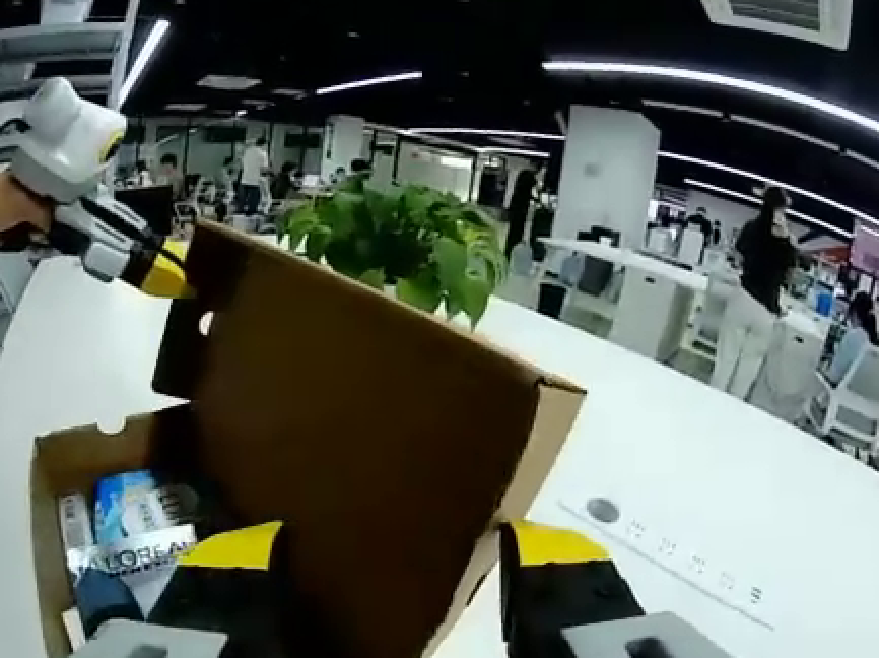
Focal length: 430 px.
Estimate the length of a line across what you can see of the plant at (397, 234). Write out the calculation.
Physical size ≈ 32.7 cm
Edge pixels: (318, 199), (499, 280)
Size in the image = √((499 − 318)² + (280 − 199)²) = 198 px
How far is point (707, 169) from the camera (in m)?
4.542
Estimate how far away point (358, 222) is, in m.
0.589
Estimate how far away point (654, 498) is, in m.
0.410
